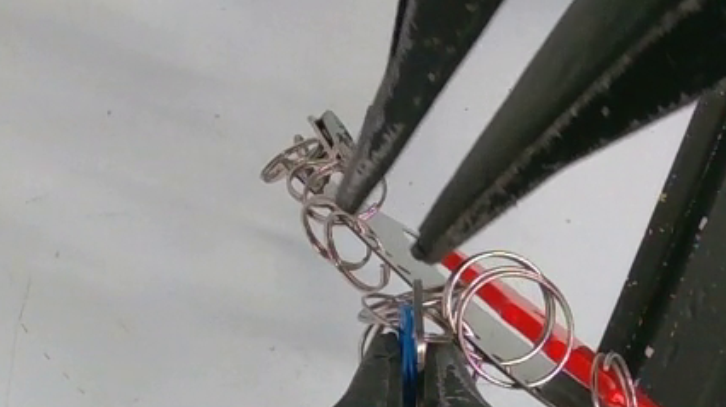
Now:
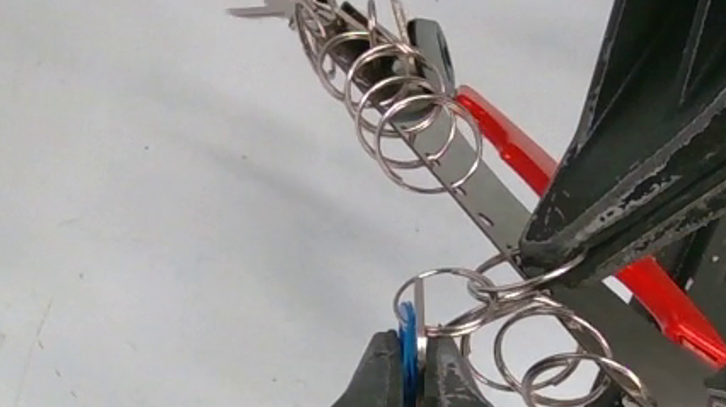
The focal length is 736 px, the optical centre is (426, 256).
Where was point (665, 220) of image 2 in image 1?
moved
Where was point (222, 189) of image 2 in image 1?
[196, 153]
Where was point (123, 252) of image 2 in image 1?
[98, 227]
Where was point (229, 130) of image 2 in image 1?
[197, 87]
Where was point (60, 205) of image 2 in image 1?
[24, 181]
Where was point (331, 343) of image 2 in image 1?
[328, 307]
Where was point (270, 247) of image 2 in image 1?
[254, 212]
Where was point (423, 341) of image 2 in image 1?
on the gripper
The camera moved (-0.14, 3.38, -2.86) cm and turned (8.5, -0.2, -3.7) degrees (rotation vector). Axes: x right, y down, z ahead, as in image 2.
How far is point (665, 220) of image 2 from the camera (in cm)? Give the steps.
Same point in image 1: it moved, so can't triangulate
Depth: about 13.1 cm
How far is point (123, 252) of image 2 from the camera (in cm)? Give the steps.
Same point in image 1: (98, 227)
Lens distortion: small
With the camera's turn undone = (98, 227) rotated by (-8.5, 0.2, 3.7) degrees = (99, 315)
Shift in y = 315 - 252 = 63 px
Pixels from centre = 315 - 256 = 59 px
Depth = (focal length * move down - pixels from centre * move ahead) / shift = (736 * 3.38 - 59 * (-2.86)) / 63 = (2487.68 - (-168.74)) / 63 = 2656.42 / 63 = 42.2 cm
